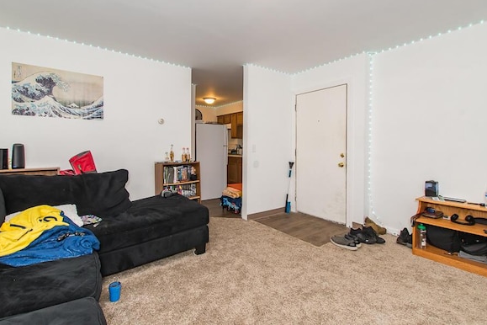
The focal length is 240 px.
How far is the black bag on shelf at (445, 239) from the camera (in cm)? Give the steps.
Edges: (426, 234), (460, 243)
Actual size across the line of sight ~ 38.2 cm
Size in the image = sqrt((460 - 426)**2 + (243 - 234)**2) = 35 px
Distance from the camera = focal length * actual size / size in the image = 240 * 38.2 / 35 = 261.9 cm
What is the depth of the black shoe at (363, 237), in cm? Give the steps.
Edges: (350, 229), (375, 243)
Actual size across the line of sight ~ 35.5 cm
Size in the image = sqrt((375 - 350)**2 + (243 - 229)**2) = 29 px
Distance from the camera = focal length * actual size / size in the image = 240 * 35.5 / 29 = 293.8 cm
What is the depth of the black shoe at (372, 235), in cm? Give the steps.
Edges: (362, 227), (385, 242)
Actual size across the line of sight ~ 34.5 cm
Size in the image = sqrt((385 - 362)**2 + (242 - 227)**2) = 27 px
Distance from the camera = focal length * actual size / size in the image = 240 * 34.5 / 27 = 306.7 cm
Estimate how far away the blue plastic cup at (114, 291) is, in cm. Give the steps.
Edges: (114, 281), (114, 302)
Actual size across the line of sight ~ 16.3 cm
Size in the image = 302 - 281 = 21 px
Distance from the camera = focal length * actual size / size in the image = 240 * 16.3 / 21 = 186.3 cm
